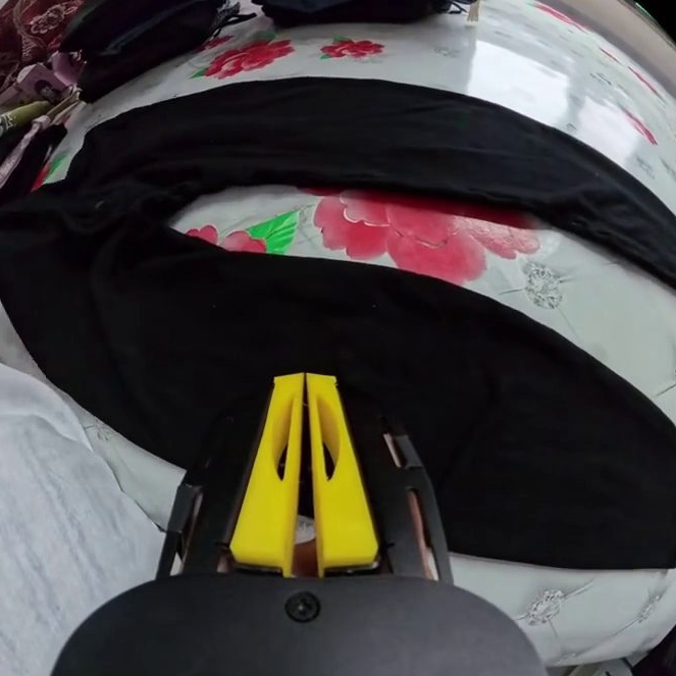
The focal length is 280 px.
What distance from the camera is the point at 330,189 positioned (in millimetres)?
220

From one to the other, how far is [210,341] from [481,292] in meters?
0.193

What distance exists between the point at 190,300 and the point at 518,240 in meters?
0.255

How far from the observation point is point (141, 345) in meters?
0.197

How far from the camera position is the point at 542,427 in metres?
0.158

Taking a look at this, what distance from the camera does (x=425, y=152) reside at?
8.48 inches

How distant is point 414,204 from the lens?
0.683 ft

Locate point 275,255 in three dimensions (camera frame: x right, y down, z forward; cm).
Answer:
(-4.4, -6.2, 20.6)

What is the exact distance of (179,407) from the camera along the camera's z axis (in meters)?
0.180

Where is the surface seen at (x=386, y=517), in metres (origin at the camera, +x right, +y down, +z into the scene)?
(0.013, 0.043, 0.061)

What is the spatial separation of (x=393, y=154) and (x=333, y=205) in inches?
2.84

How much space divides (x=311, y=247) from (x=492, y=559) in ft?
0.825

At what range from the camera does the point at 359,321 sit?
18.6cm

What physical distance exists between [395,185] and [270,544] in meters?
0.236

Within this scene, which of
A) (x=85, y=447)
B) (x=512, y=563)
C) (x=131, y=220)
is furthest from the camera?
(x=131, y=220)

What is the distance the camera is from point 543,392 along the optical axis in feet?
0.533

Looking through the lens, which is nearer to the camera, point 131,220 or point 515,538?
point 515,538

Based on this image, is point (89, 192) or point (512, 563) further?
point (89, 192)

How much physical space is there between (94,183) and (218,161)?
0.192 metres

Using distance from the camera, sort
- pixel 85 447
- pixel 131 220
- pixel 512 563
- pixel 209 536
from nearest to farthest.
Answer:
pixel 209 536 → pixel 512 563 → pixel 85 447 → pixel 131 220

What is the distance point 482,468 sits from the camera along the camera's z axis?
0.511 ft

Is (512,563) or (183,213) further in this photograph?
(183,213)

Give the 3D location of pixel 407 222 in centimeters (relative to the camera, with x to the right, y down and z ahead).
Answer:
(5.2, -8.5, 20.5)
